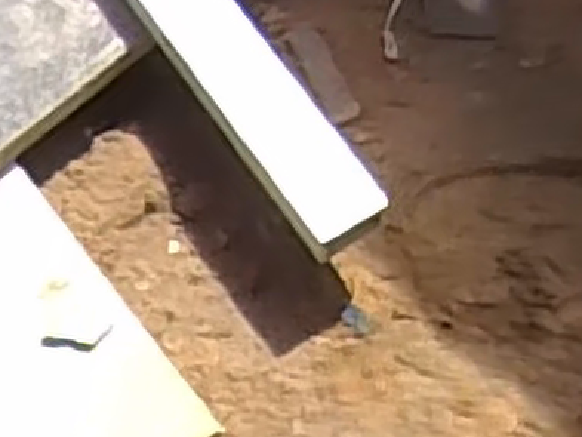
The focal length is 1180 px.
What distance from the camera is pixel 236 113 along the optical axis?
1.911 feet

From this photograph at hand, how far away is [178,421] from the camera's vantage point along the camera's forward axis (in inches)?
21.76

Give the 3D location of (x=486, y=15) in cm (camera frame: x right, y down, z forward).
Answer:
(11.0, -11.4, 66.3)

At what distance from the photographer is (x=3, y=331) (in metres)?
0.57

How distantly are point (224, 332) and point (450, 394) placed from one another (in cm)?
11.8

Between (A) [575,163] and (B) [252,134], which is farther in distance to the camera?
(A) [575,163]

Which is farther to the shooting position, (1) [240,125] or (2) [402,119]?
(2) [402,119]

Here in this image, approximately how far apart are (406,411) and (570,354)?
8.9cm

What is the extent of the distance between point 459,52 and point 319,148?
0.14 m

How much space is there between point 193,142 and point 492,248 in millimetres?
167

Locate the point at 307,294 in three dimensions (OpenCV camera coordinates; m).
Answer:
(0.008, 0.038, 0.594)

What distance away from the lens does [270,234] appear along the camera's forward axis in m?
0.60

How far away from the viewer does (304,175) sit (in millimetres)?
564

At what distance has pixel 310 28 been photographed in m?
0.66

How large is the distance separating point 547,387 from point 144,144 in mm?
241

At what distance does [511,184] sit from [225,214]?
15.7 cm

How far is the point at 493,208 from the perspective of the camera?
2.076 feet

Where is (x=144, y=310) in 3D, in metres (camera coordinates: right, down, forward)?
(-0.075, 0.047, 0.600)

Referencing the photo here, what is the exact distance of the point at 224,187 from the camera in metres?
0.61

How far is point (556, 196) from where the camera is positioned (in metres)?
0.63
